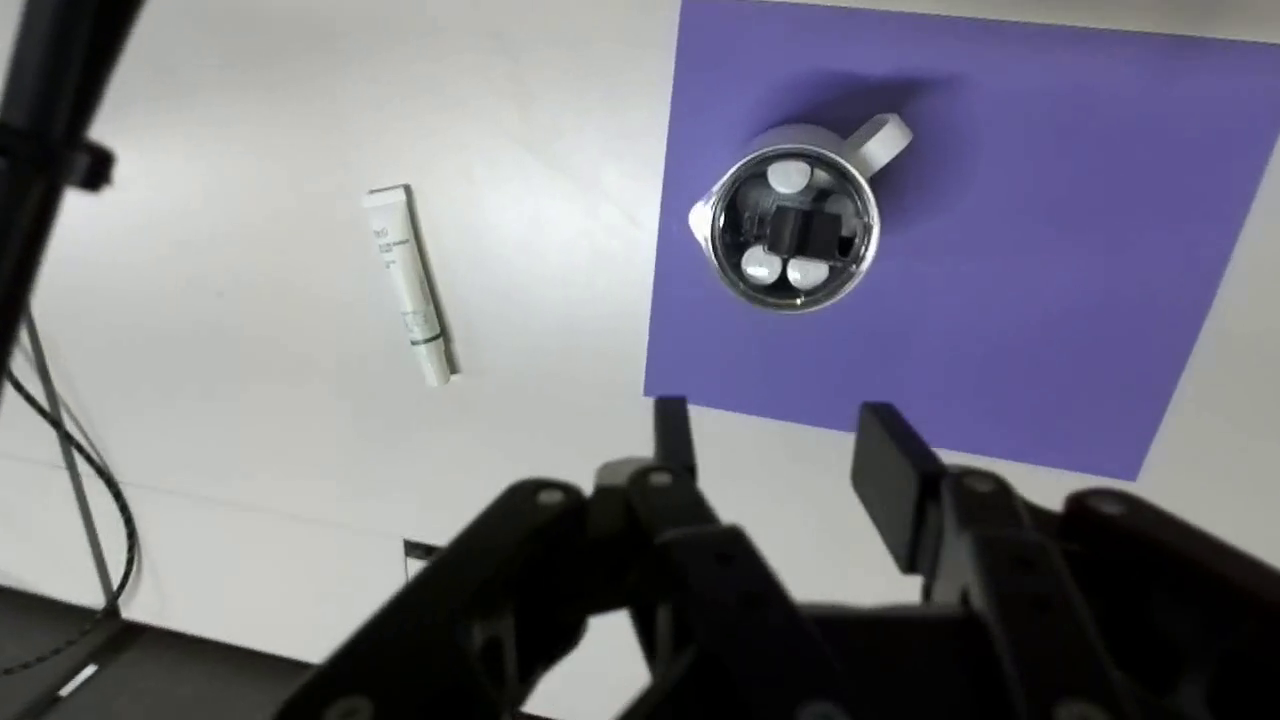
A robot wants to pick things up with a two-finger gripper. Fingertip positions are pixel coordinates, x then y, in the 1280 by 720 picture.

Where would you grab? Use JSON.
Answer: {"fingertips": [[391, 294], [444, 288]]}

